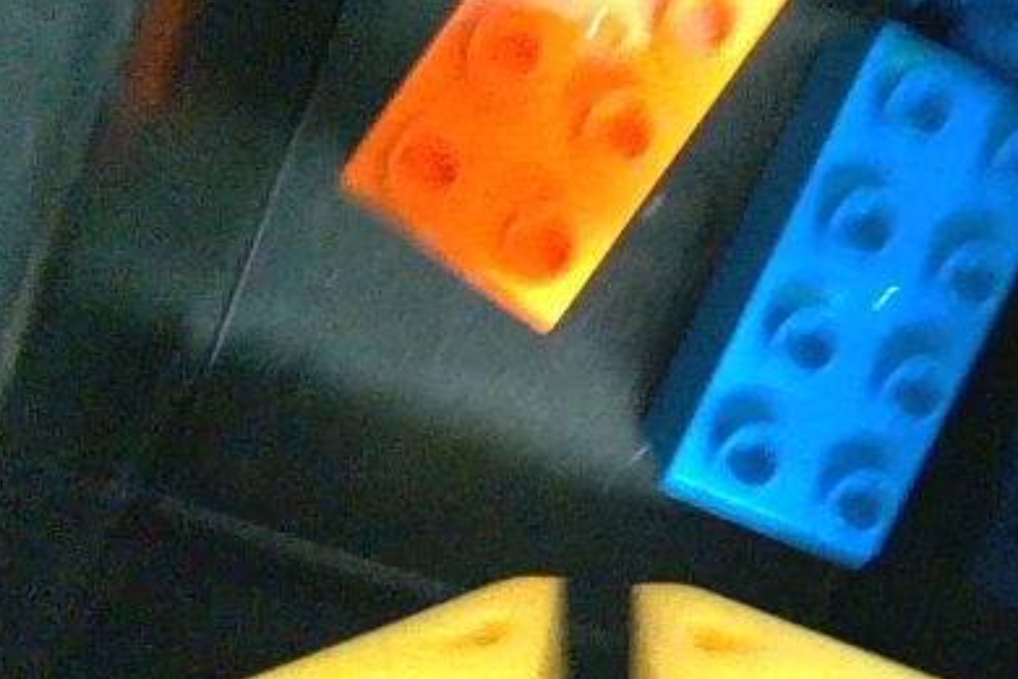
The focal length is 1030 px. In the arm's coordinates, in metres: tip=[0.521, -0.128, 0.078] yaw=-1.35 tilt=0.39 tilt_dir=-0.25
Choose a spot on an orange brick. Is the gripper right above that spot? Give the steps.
Orange brick: at (599, 27)
Spot straight below the gripper: (529, 447)
Error right in the picture ≈ 0.006 m
Error up in the picture ≈ 0.058 m
Picture right, in the arm's axes = (cos(yaw), sin(yaw)) = (cos(-1.35), sin(-1.35)) = (0.219, -0.976)
Picture up, in the arm's axes = (-sin(yaw), cos(yaw)) = (0.976, 0.219)
Move = error right × picture right + error up × picture up = 0.006 × (0.219, -0.976) + 0.058 × (0.976, 0.219) = (0.058, 0.007) m
New position = tip + move = (0.521, -0.128) + (0.058, 0.007) = (0.579, -0.121) m
Length of the move = √(0.058² + 0.007²) = 0.058 m
Lined up (within 0.02 m)? 0.058 ≥ 0.02, so no
